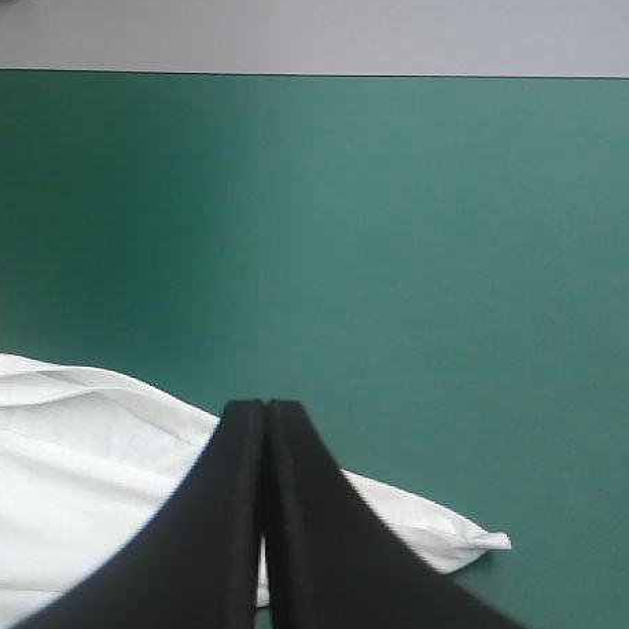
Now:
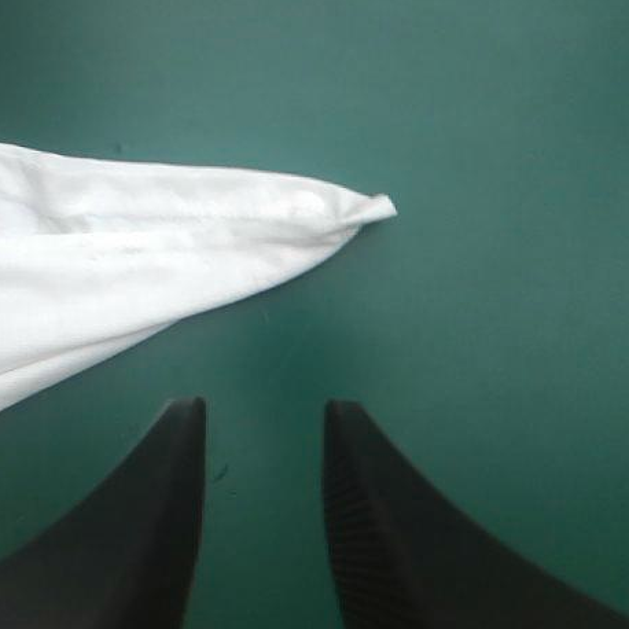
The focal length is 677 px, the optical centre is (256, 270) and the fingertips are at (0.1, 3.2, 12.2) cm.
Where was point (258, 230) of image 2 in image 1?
[404, 534]
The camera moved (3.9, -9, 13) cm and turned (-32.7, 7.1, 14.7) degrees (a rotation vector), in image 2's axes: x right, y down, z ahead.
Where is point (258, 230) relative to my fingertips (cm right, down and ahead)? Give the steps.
Match in image 1: (404, 534)
Lens distortion: small
With the camera's turn undone = (404, 534) rotated by (32.7, -7.1, -14.7) degrees = (322, 103)
Shift in y = 103 − 230 = -127 px
Pixels from centre = 103 − 270 = -167 px
Depth = (focal length × move down − pixels from centre × move ahead) ÷ shift = (677 × (-9) − (-167) × 13) ÷ (-127) = (-6093 − (-2171)) ÷ (-127) = -3922 ÷ (-127) = 30.9 cm
Right of the camera = (x − centre x) × depth ÷ focal length = (258 − 256) × 30.9 ÷ 677 = 0.1 cm
Down from the camera = (y − centre y) × depth ÷ focal length = (230 − 270) × 30.9 ÷ 677 = -1.8 cm
From the fingertips = (right, down, depth) − fingertips = (0.1, -1.8, 30.9) − (0.1, 3.2, 12.2) = (0.0, -5.0, 18.7) cm
Between the fingers? no
